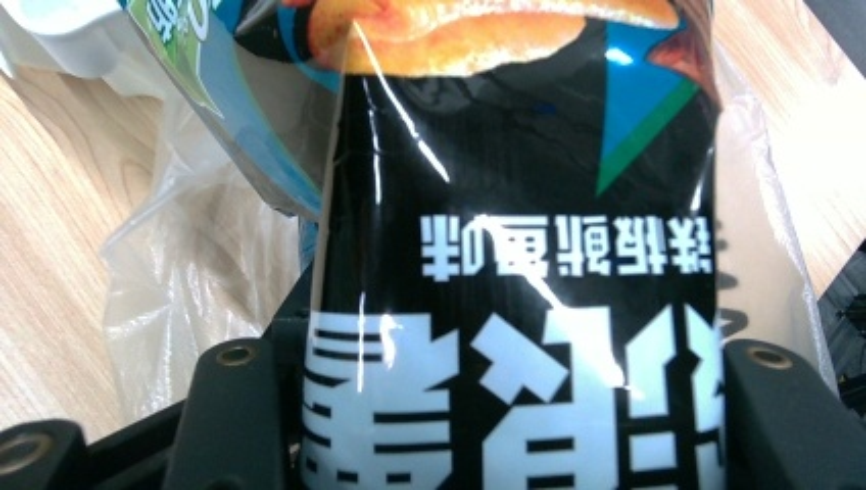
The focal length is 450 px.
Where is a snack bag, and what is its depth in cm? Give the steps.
Pixel: (515, 341)
Opposite edges: (319, 247), (713, 240)
Apparent size = √((713 − 319)² + (247 − 240)²) = 394 px
Actual size ≈ 5.4 cm
Distance = focal length × actual size / apparent size = 450 × 5.4 / 394 = 6.2 cm
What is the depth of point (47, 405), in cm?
17.1
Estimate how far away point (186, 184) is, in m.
0.18
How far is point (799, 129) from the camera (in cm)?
31.7
